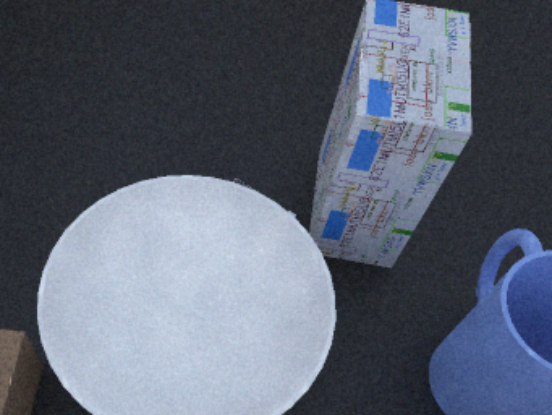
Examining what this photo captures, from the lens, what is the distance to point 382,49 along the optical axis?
0.394 m

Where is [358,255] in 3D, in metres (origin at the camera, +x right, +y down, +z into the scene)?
(0.058, 0.035, 0.479)

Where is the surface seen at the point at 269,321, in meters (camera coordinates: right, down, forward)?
(-0.005, 0.077, 0.440)

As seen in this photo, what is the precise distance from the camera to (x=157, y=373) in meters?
0.415

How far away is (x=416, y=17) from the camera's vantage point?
41.3 centimetres

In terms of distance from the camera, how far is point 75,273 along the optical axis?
0.418m

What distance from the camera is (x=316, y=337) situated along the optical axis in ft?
1.334

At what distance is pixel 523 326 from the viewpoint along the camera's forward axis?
442 millimetres

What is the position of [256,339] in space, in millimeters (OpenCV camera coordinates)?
(-13, 89, 436)

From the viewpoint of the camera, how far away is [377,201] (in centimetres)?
42.5

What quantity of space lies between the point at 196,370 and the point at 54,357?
9.8cm

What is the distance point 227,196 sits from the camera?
0.451 m

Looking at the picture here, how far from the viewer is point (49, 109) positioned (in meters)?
0.531
